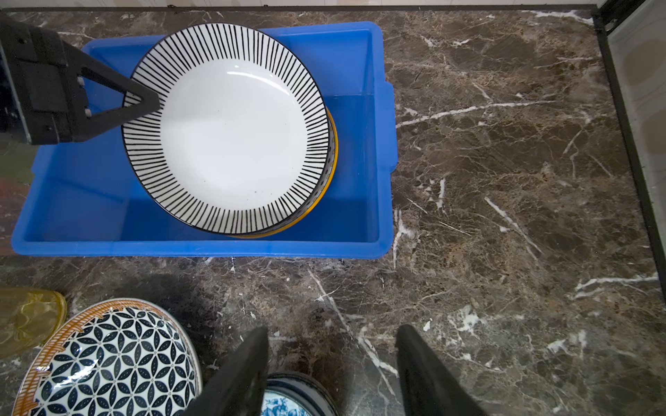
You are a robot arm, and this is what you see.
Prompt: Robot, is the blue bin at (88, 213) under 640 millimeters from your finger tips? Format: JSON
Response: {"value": true}

